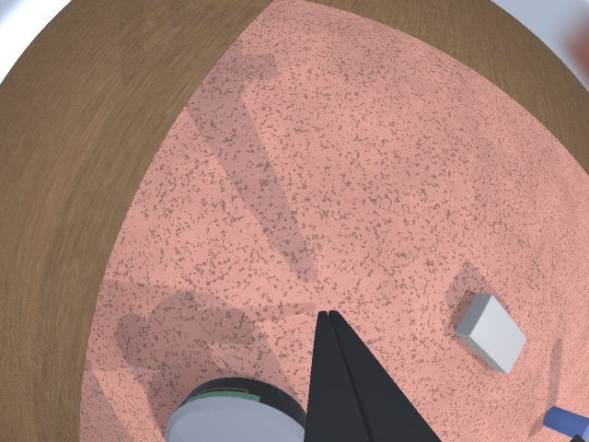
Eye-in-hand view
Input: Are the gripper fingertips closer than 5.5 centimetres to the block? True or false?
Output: false
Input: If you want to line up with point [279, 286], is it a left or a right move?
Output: left
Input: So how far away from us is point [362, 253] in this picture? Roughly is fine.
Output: about 15 centimetres
